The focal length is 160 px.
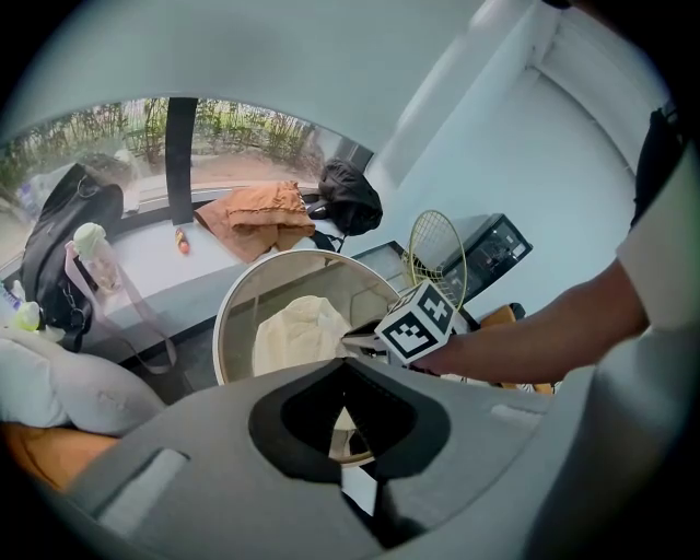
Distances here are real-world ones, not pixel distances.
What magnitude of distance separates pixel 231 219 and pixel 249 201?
96 millimetres

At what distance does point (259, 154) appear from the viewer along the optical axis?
684mm

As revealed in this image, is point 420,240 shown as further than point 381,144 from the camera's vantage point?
Yes

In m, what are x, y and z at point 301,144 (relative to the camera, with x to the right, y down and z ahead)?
(-0.254, -0.754, 0.774)

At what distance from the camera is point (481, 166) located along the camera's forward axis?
3.849ft

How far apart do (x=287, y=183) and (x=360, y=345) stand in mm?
684

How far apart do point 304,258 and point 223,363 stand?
0.385m

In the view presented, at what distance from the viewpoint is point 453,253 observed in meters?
1.713

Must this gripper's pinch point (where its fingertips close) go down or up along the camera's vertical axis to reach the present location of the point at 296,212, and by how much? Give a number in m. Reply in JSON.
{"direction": "up", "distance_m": 0.290}

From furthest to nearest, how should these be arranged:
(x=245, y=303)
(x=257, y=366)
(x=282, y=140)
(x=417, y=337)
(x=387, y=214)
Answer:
(x=387, y=214) > (x=282, y=140) > (x=245, y=303) > (x=257, y=366) > (x=417, y=337)

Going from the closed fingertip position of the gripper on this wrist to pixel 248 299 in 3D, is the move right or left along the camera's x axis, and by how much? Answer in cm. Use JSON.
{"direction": "left", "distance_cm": 25.2}

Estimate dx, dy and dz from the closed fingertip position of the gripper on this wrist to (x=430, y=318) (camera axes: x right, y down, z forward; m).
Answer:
(0.088, -0.006, 0.064)

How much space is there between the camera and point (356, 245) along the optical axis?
4.124ft

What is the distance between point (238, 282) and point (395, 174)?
93.6 centimetres

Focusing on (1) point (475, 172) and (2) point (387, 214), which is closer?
(2) point (387, 214)

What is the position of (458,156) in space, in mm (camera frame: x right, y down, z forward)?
(1127, -1211, 1249)

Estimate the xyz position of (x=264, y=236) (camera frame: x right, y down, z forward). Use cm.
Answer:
(-27.1, -13.5, 50.8)

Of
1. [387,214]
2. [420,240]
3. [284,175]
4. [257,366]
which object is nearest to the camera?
[257,366]

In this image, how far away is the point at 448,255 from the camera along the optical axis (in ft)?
5.794

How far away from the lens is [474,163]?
1.195 metres

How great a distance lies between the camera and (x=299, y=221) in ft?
1.864

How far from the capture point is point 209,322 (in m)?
0.565

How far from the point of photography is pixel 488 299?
155.8 centimetres

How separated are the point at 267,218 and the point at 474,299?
2138 millimetres

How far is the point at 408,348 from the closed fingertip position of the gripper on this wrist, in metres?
0.111

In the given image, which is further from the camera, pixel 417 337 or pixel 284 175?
pixel 284 175

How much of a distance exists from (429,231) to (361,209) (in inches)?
54.70
